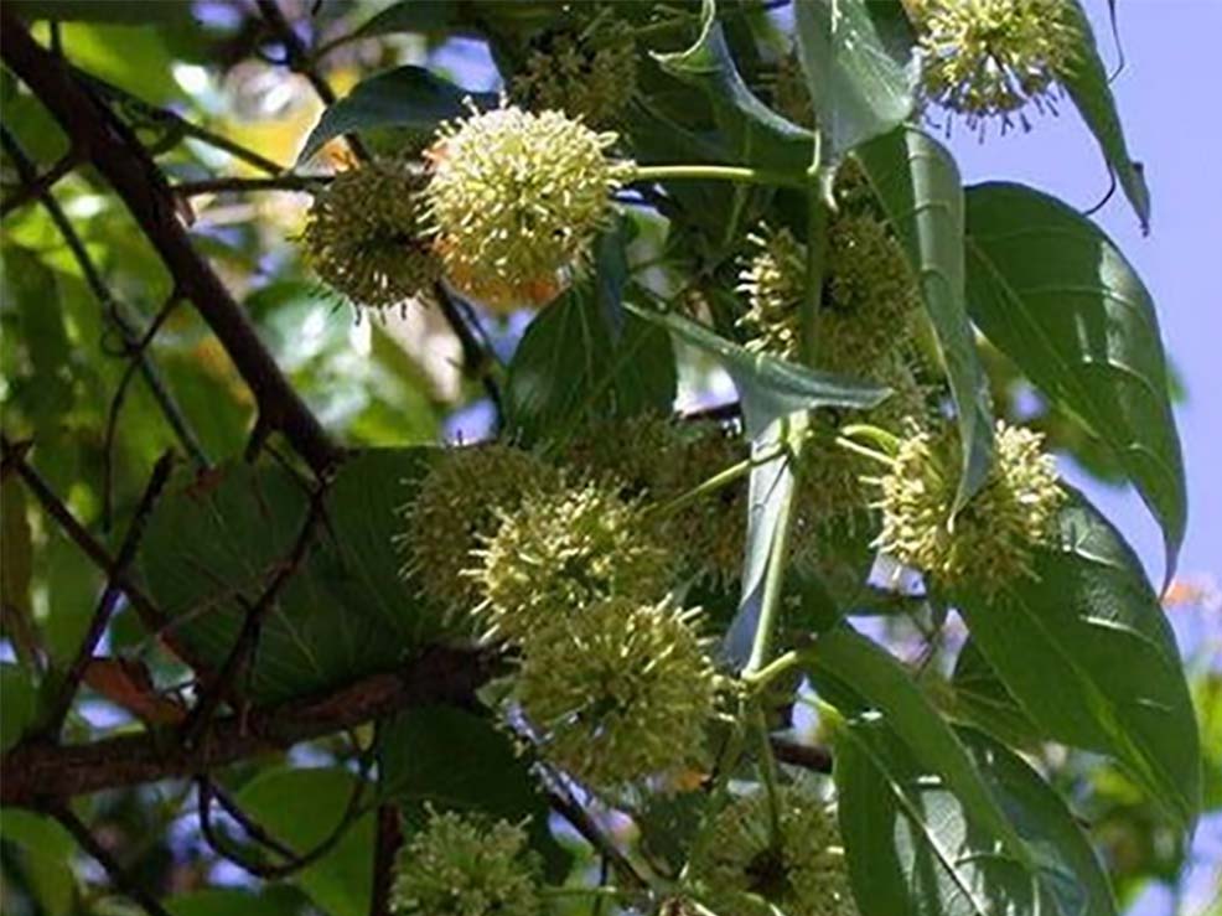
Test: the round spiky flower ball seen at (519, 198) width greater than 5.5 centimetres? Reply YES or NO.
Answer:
NO
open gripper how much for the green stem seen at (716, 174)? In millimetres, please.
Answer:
2 millimetres
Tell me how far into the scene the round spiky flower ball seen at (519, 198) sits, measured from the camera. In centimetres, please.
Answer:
67.1 centimetres
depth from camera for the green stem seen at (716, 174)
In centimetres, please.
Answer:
68.9 centimetres
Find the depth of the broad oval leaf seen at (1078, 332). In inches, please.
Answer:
27.2 inches
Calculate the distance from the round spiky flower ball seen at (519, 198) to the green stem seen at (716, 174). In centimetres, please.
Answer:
3.6 centimetres
